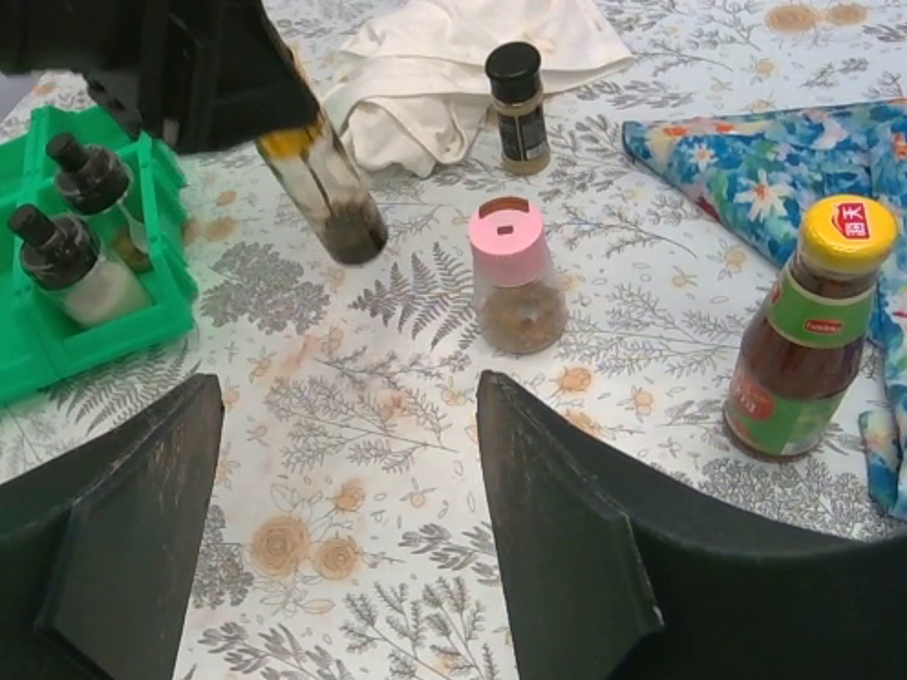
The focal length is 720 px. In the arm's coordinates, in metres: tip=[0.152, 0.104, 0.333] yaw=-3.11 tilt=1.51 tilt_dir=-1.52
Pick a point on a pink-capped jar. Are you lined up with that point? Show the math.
Pink-capped jar: at (522, 309)
Spot straight below the gripper: (522, 665)
Error right in the image ~ 0.031 m
Error up in the image ~ 0.201 m
Image right, in the arm's axes = (cos(yaw), sin(yaw)) = (cos(-3.11), sin(-3.11)) = (-1.000, -0.032)
Image up, in the arm's axes = (-sin(yaw), cos(yaw)) = (0.032, -1.000)
Move = error right * image right + error up * image up = 0.031 * (-1.000, -0.032) + 0.201 * (0.032, -1.000) = (-0.025, -0.202) m
New position = tip + move = (0.152, 0.104) + (-0.025, -0.202) = (0.127, -0.098) m
Length of the move = sqrt((-0.025)**2 + (-0.202)**2) = 0.204 m
Lined up (within 0.02 m)? 0.204 >= 0.02, so no
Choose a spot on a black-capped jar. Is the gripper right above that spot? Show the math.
Black-capped jar: at (512, 63)
Spot straight below the gripper: (522, 665)
Error right in the image ~ 0.054 m
Error up in the image ~ 0.380 m
Image right, in the arm's axes = (cos(yaw), sin(yaw)) = (cos(-3.11), sin(-3.11)) = (-1.000, -0.032)
Image up, in the arm's axes = (-sin(yaw), cos(yaw)) = (0.032, -1.000)
Move = error right * image right + error up * image up = 0.054 * (-1.000, -0.032) + 0.380 * (0.032, -1.000) = (-0.042, -0.382) m
New position = tip + move = (0.152, 0.104) + (-0.042, -0.382) = (0.110, -0.278) m
Length of the move = sqrt((-0.042)**2 + (-0.382)**2) = 0.384 m
Lined up (within 0.02 m)? 0.384 >= 0.02, so no
